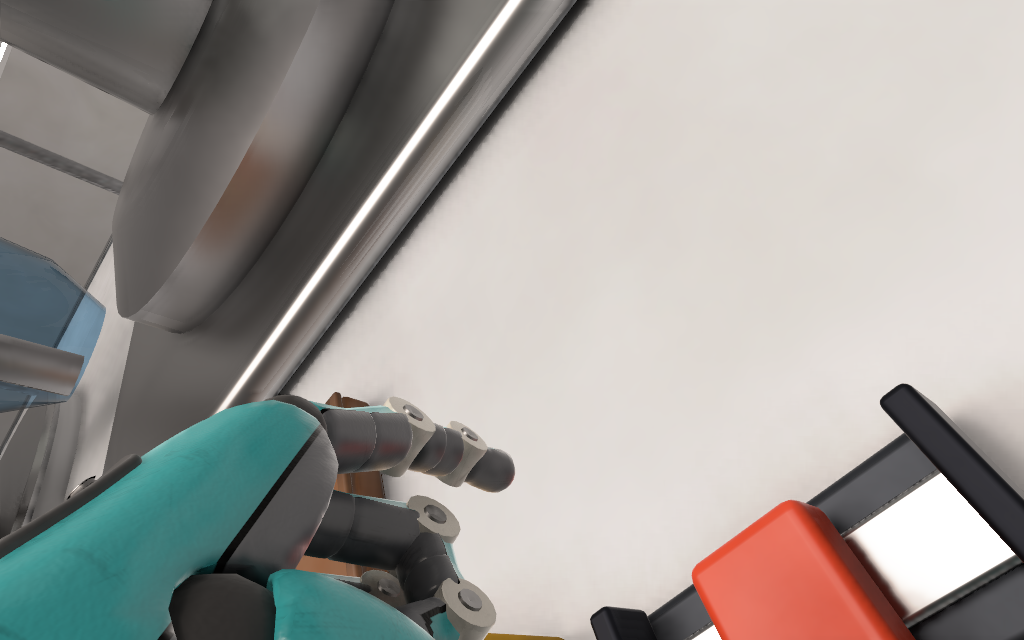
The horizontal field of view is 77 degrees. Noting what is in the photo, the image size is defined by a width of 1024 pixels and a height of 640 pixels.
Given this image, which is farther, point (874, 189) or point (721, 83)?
point (721, 83)

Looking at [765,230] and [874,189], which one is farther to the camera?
[765,230]

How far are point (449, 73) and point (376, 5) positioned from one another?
0.552 ft

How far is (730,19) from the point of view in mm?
267

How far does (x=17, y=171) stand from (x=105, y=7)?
351.5 centimetres

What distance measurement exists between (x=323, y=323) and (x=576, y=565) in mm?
285

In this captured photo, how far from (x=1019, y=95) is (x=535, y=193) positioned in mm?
201

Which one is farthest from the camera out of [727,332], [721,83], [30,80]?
[30,80]

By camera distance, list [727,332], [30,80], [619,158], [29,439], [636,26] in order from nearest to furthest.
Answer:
[727,332], [619,158], [636,26], [29,439], [30,80]

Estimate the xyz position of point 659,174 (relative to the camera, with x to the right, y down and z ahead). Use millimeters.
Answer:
(62, -61, 268)

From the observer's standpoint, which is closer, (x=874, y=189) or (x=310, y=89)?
(x=874, y=189)

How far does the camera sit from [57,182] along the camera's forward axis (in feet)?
11.09

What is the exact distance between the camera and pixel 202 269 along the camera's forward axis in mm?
541

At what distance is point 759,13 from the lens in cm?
25.6

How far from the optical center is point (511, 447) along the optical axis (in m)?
0.28

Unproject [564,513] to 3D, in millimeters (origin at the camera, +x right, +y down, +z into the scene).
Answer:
(20, 73, 243)

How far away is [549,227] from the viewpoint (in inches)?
12.28

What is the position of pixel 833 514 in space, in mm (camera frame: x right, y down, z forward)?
(83, 50, 166)

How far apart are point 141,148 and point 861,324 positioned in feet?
2.45

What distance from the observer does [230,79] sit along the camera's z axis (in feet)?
1.65

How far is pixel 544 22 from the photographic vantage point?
1.170 feet

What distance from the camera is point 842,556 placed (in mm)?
145
